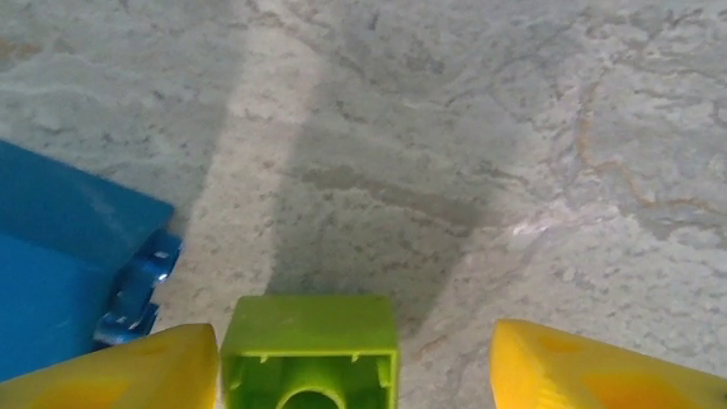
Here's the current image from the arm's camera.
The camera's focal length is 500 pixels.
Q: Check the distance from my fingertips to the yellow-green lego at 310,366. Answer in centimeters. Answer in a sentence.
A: The separation between the fingertips and the yellow-green lego at 310,366 measures 0.8 cm.
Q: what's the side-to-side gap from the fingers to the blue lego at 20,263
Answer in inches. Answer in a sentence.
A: Compared with the fingertips, the blue lego at 20,263 sits off to the side by 2.0 in left.
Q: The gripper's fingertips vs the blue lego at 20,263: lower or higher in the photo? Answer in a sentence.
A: In the photo, the gripper's fingertips appear lower than the blue lego at 20,263.
